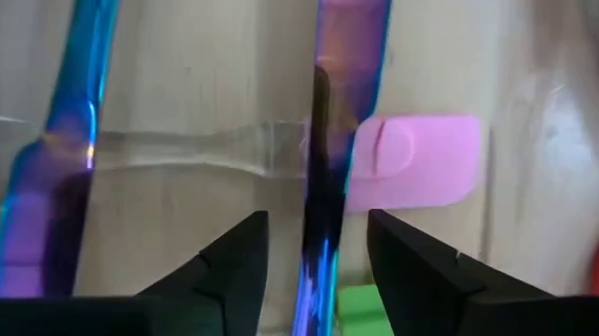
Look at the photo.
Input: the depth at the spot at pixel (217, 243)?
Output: Approximately 3.2 in.
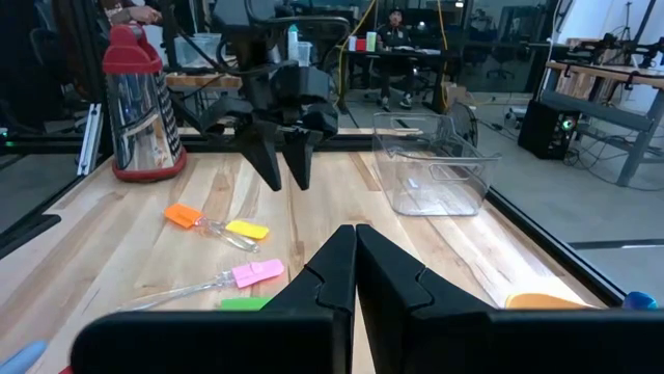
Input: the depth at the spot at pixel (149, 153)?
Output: Approximately 23.5 in.
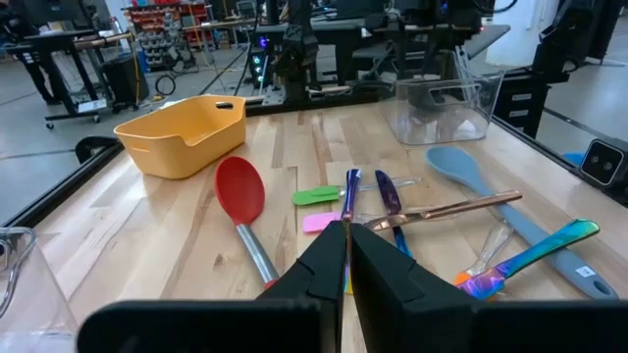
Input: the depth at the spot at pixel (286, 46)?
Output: Approximately 25.7 in.
